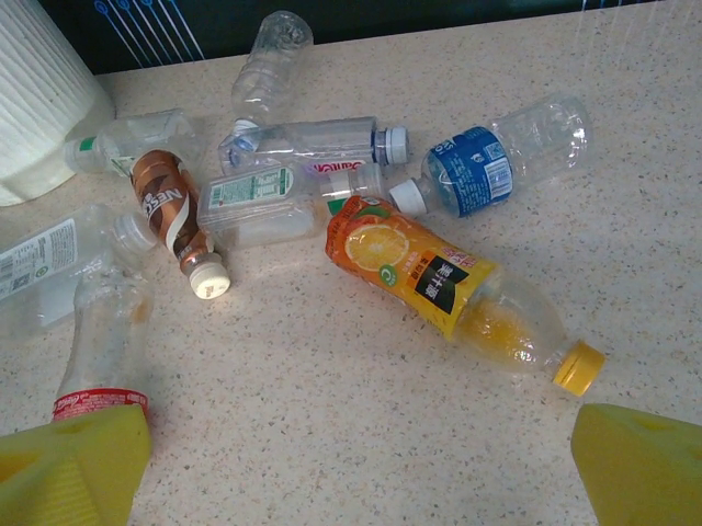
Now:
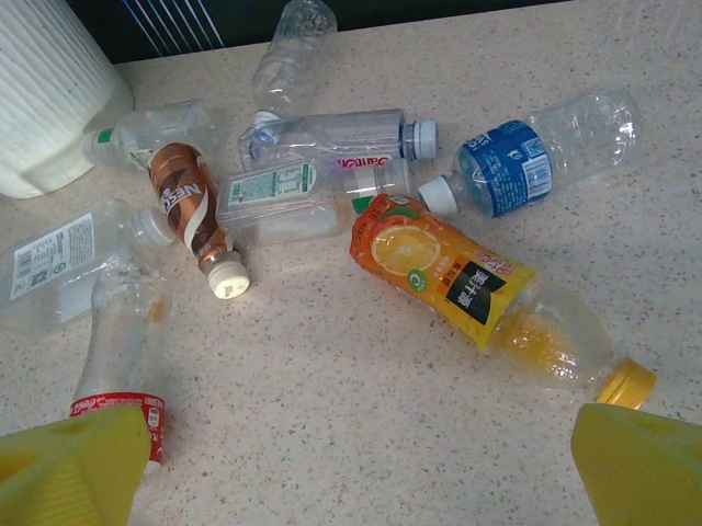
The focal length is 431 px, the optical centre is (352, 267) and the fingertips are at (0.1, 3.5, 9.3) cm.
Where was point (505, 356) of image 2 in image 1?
[470, 344]
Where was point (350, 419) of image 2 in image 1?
[327, 409]
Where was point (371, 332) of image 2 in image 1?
[347, 327]
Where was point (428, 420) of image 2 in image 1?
[400, 407]
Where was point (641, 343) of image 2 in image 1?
[595, 330]
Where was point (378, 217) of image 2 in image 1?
[351, 217]
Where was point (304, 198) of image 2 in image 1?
[281, 201]
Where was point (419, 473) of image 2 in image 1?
[393, 458]
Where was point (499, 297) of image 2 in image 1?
[463, 288]
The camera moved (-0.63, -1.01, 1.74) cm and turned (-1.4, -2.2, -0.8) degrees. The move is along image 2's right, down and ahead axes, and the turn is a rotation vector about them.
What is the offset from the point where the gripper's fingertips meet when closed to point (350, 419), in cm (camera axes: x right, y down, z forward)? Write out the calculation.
In image 1: (327, 409)
Lens distortion: small
Corrected for the turn = (327, 409) rotated by (1.4, 2.2, 0.8) degrees = (342, 397)
Parallax in y = 397 - 419 = -22 px
Pixels from centre = 397 - 267 = 130 px
Depth = (focal length * move down - pixels from centre * move ahead) / parallax = (431 * (-1.01) - 130 * 1.74) / (-22) = (-435.31 - 226.2) / (-22) = -661.51 / (-22) = 30.1 cm
Right of the camera = (x - centre x) * depth / focal length = (350 - 352) * 30.1 / 431 = -0.1 cm
Down from the camera = (y - centre y) * depth / focal length = (419 - 267) * 30.1 / 431 = 10.6 cm
From the fingertips = (right, down, depth) - fingertips = (-0.1, 10.6, 30.1) - (0.1, 3.5, 9.3) = (-0.2, 7.1, 20.8) cm
Would the fingertips close on that exact spot? no
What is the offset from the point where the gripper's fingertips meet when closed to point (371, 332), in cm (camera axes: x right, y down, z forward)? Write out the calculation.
In image 1: (347, 327)
Lens distortion: small
Corrected for the turn = (347, 327) rotated by (1.4, 2.2, 0.8) degrees = (363, 316)
Parallax in y = 316 - 332 = -16 px
Pixels from centre = 316 - 267 = 49 px
Depth = (focal length * move down - pixels from centre * move ahead) / parallax = (431 * (-1.01) - 49 * 1.74) / (-16) = (-435.31 - 85.26) / (-16) = -520.57 / (-16) = 32.5 cm
Right of the camera = (x - centre x) * depth / focal length = (371 - 352) * 32.5 / 431 = 1.4 cm
Down from the camera = (y - centre y) * depth / focal length = (332 - 267) * 32.5 / 431 = 4.9 cm
From the fingertips = (right, down, depth) - fingertips = (1.4, 4.9, 32.5) - (0.1, 3.5, 9.3) = (1.3, 1.4, 23.2) cm
Would the fingertips close on that exact spot? no
